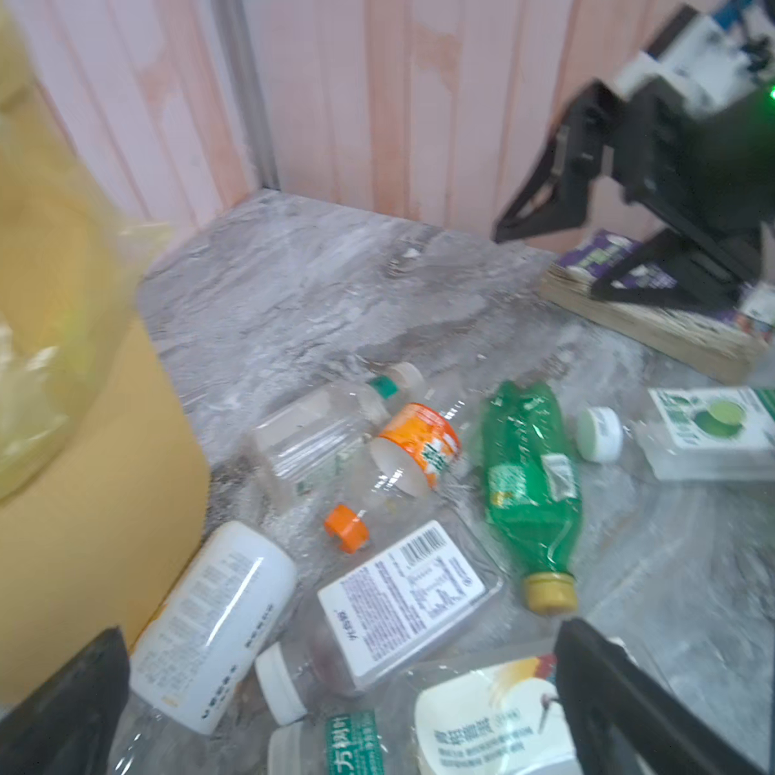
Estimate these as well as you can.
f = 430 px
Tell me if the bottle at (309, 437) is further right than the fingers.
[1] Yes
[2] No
[2]
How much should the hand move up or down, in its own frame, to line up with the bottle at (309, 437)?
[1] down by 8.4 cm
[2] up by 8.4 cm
[1]
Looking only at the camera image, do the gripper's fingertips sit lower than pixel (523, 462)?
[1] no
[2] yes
[2]
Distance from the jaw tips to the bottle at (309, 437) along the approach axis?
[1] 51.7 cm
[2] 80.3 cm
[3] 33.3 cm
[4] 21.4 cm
[4]
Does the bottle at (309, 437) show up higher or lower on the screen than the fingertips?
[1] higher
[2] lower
[1]
